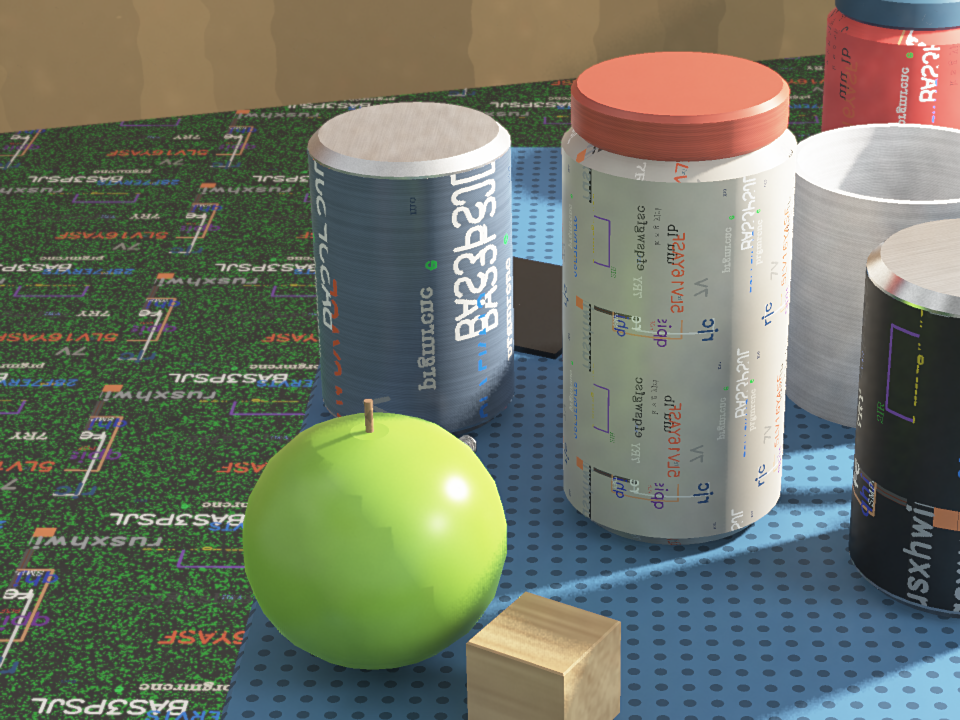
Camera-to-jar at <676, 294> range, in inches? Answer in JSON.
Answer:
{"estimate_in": 26.0}
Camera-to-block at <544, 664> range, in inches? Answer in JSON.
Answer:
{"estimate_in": 23.1}
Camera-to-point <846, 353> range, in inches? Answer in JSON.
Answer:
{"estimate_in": 30.4}
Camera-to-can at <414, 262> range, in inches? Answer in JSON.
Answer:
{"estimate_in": 29.3}
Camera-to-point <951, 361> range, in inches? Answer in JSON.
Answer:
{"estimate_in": 24.5}
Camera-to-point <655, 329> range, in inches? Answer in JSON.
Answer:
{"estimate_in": 26.3}
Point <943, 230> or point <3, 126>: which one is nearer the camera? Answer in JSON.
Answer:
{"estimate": "point <943, 230>"}
